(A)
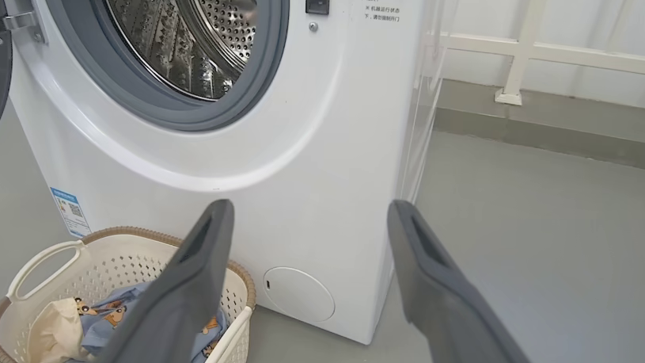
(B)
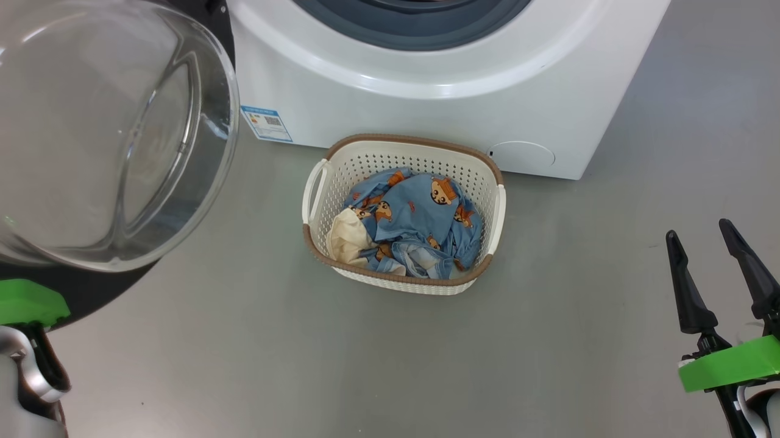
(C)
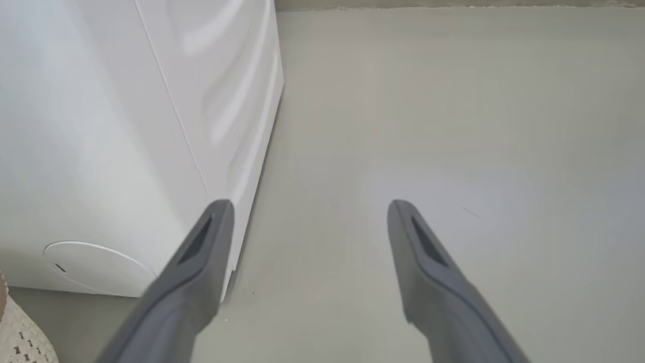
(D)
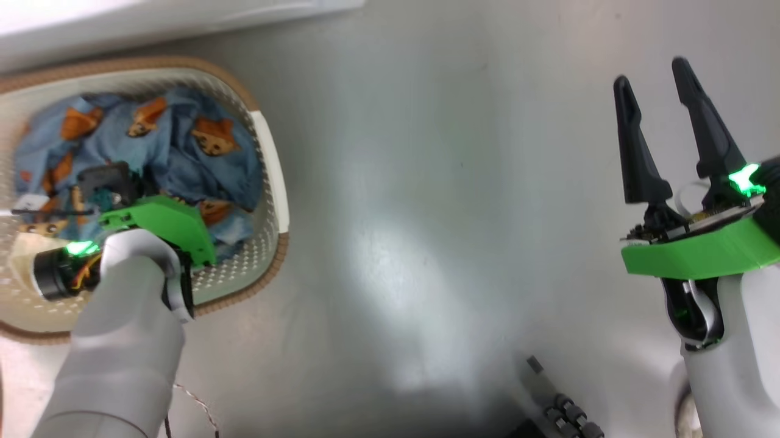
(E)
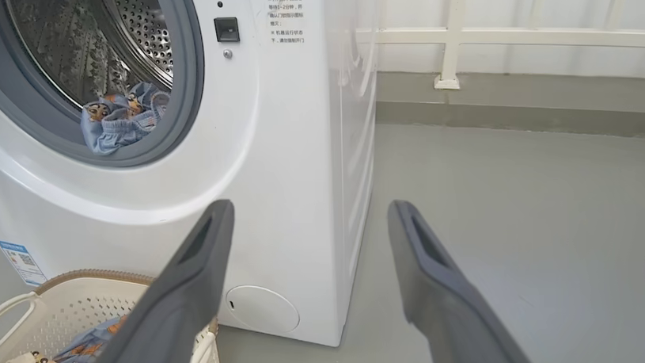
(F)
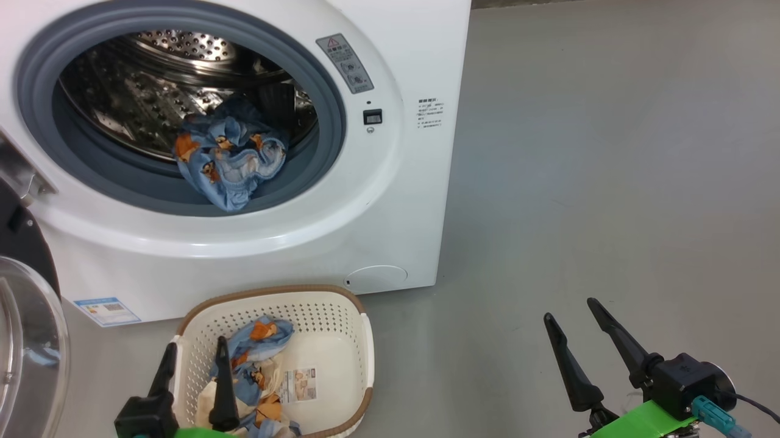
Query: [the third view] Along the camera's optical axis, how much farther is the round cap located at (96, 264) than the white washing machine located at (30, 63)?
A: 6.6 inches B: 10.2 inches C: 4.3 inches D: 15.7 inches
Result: A: 6.6 inches
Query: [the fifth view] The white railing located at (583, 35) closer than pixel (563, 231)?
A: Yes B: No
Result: B: No
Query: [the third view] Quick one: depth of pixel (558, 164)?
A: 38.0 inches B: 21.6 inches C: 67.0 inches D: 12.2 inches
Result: B: 21.6 inches
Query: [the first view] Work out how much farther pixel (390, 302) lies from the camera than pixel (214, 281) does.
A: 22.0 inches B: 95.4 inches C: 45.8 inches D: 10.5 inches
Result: A: 22.0 inches
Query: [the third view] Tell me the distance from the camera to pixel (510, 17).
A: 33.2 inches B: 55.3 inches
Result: A: 33.2 inches
